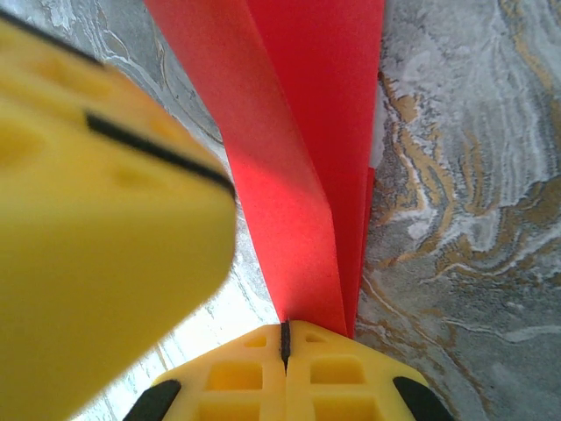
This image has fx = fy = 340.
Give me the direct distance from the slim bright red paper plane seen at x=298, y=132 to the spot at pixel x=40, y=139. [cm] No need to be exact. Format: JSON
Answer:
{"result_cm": 5}
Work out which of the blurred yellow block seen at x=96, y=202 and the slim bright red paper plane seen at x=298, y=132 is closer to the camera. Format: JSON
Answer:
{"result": "blurred yellow block"}
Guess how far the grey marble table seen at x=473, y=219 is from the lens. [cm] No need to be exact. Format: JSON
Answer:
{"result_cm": 7}
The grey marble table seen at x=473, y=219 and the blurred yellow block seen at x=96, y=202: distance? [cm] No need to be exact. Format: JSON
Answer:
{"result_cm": 7}
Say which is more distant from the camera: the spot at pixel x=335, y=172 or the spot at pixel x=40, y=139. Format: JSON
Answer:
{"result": "spot at pixel x=335, y=172"}
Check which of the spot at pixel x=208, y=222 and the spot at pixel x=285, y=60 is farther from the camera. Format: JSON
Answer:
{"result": "spot at pixel x=285, y=60"}
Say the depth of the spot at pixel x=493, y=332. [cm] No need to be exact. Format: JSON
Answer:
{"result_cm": 7}
